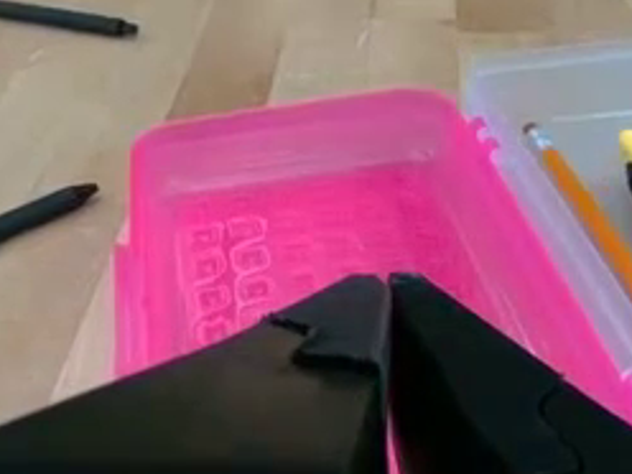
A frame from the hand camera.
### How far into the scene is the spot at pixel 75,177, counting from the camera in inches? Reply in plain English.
From the lens, the spot at pixel 75,177 is about 14.3in away.

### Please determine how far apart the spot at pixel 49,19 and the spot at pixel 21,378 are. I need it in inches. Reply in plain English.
The distance from the spot at pixel 49,19 to the spot at pixel 21,378 is 10.3in.

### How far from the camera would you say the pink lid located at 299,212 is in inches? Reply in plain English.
In this image, the depth of the pink lid located at 299,212 is roughly 13.1in.

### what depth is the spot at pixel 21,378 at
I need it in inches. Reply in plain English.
The spot at pixel 21,378 appears at a camera distance of 11.0in.

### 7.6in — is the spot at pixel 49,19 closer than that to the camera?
no

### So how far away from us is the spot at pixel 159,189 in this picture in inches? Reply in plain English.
In this image, the depth of the spot at pixel 159,189 is roughly 13.0in.

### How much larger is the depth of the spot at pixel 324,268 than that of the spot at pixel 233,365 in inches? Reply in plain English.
The extra depth of the spot at pixel 324,268 over the spot at pixel 233,365 is 9.5in.

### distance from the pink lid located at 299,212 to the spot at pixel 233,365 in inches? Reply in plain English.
Taking depth into account, the pink lid located at 299,212 and the spot at pixel 233,365 are 10.5in apart.

